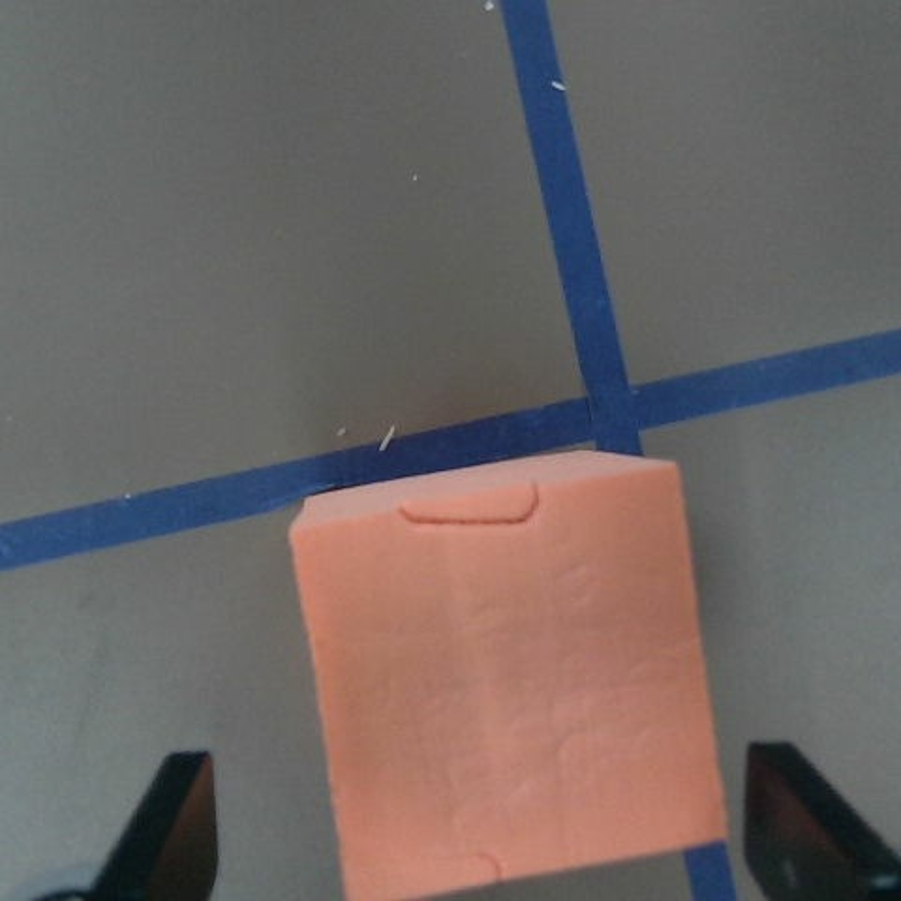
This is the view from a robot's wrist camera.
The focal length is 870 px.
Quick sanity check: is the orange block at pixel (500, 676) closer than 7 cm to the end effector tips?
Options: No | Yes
Yes

